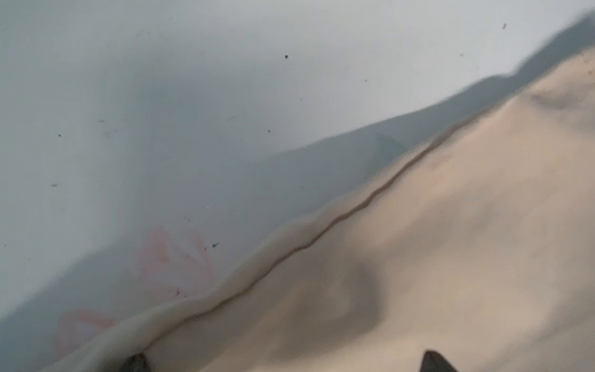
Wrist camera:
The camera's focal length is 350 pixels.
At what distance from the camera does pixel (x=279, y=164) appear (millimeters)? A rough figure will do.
127 millimeters.
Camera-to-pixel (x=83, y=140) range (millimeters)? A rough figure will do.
124 millimeters.
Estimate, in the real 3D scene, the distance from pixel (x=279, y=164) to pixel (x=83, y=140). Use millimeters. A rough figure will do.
71 millimeters.
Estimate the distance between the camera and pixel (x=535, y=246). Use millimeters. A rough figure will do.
127 millimeters.
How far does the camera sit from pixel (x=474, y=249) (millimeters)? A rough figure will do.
127 millimeters.
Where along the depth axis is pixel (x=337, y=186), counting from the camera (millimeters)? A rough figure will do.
128 millimeters.
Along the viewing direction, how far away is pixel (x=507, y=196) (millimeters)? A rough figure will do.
128 millimeters.
